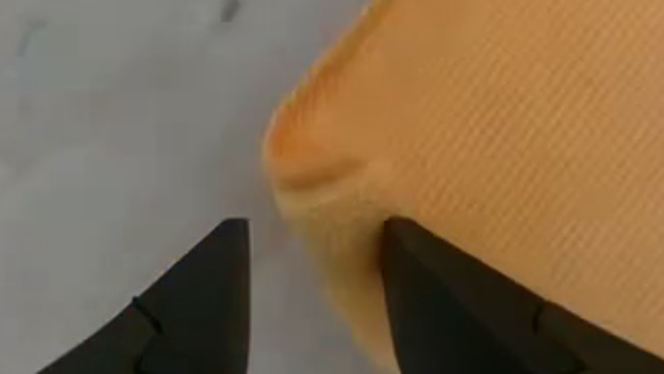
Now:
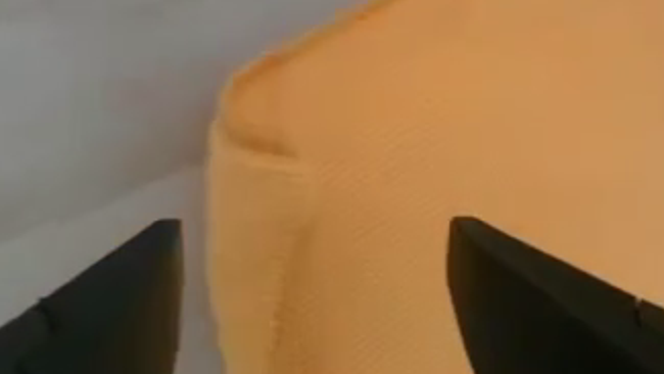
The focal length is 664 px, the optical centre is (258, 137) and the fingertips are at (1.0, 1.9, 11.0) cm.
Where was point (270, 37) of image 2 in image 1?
[321, 41]
